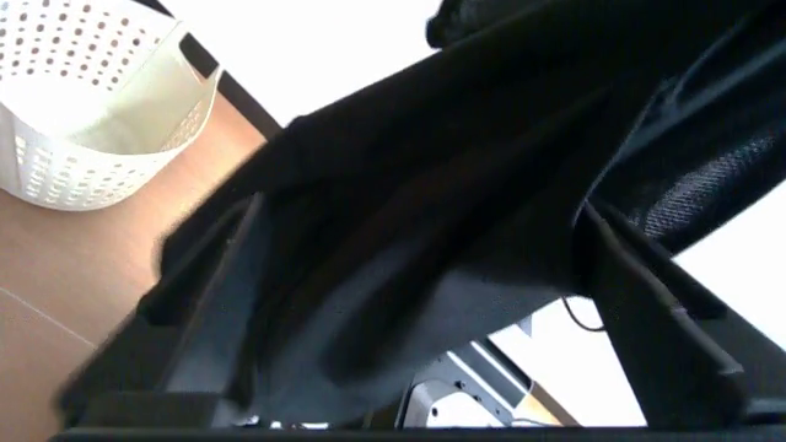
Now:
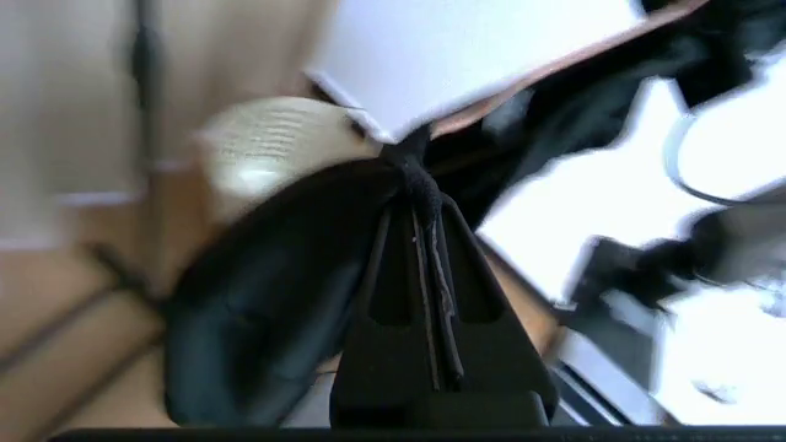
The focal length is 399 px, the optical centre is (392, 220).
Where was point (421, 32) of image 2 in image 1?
out of view
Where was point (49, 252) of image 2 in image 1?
out of view
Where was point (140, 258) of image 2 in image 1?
out of view
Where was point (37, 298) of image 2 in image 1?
out of view
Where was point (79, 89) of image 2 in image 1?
out of view
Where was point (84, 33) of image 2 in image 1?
out of view
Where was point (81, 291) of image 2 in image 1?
out of view
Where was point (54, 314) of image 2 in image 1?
out of view
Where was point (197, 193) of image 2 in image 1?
out of view
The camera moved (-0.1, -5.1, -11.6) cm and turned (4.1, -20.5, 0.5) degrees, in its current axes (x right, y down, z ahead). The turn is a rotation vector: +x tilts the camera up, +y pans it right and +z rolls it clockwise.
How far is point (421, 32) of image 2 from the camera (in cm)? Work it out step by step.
In image 1: out of view, so can't triangulate
Estimated depth ≈ 124.0 cm
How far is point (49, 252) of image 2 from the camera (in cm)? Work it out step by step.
In image 1: out of view, so can't triangulate
Estimated depth ≈ 97.2 cm
